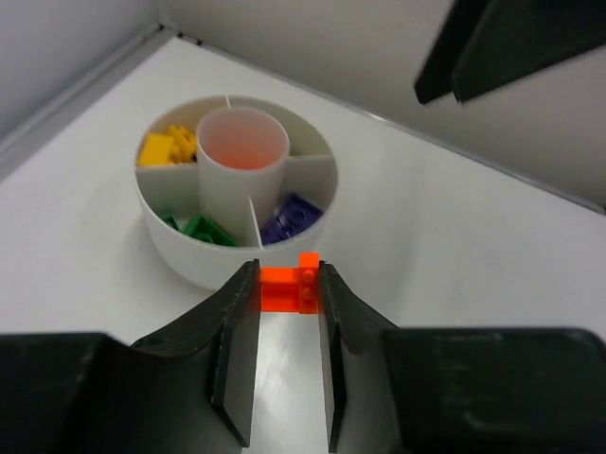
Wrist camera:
<question>Distance of the white desk near <454, 236> from the lens? Reply in plain English.</question>
<answer>The white desk near <454, 236> sits about 394 millimeters away.</answer>
<question>Distance, the low round white divided dish near <189, 253> to the small orange-red plastic brick near <280, 287>? Reply in plain English.</question>
<answer>Best guess: 117 millimeters.</answer>
<question>What depth does the camera see the low round white divided dish near <189, 253> at? Reply in plain English.</question>
<answer>239 millimeters from the camera.</answer>
<question>I want to know how far pixel <524, 180> is from the camera. Reply in plain English.</question>
<answer>476 millimeters from the camera.</answer>
<question>Let me know the depth of the small orange-red plastic brick near <280, 287>. Reply in plain English.</question>
<answer>I'd say 142 millimeters.</answer>
<question>Range to pixel <358, 69>? Reply in plain English.</question>
<answer>Depth: 507 millimeters.</answer>
